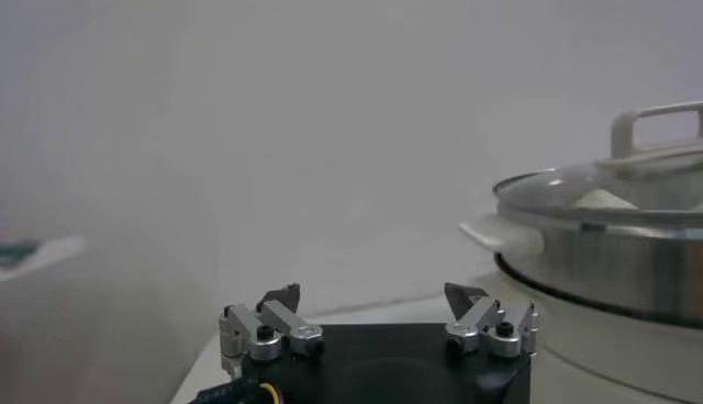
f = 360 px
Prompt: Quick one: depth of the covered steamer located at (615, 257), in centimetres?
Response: ~23.6 centimetres

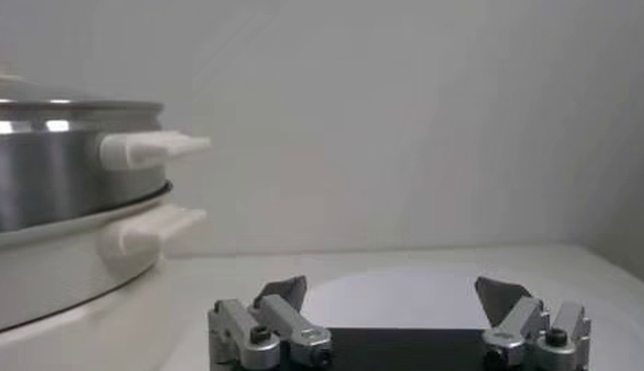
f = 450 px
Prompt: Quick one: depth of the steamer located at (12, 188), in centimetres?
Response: ~26.6 centimetres

